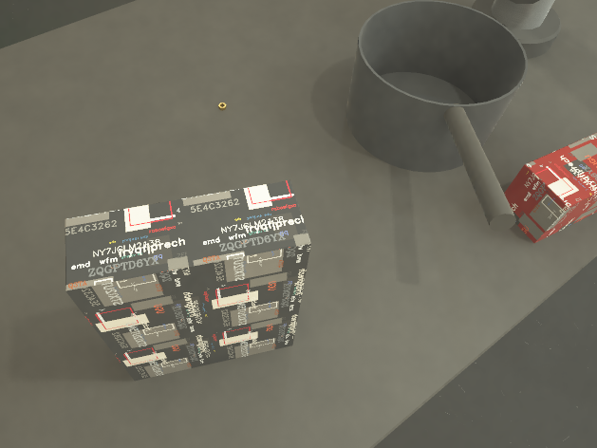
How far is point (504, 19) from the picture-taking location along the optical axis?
757 millimetres

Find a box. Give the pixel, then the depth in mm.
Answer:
(191, 277), 318 mm

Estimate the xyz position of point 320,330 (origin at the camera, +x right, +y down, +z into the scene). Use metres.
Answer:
(0.022, 0.111, 0.501)

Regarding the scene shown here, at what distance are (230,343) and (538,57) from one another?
667 mm

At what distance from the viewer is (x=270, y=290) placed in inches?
14.46

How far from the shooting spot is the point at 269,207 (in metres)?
0.34

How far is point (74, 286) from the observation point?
0.955 feet

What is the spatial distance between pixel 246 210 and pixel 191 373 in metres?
0.22

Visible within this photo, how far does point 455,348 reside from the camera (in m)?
0.50

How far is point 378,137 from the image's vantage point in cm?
61.2

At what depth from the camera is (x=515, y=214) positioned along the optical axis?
589mm

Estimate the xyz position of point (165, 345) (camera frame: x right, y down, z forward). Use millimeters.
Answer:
(-114, 104, 404)

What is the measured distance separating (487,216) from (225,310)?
0.24 m

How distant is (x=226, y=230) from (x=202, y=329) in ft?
0.38

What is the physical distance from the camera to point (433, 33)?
680mm

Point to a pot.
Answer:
(438, 71)
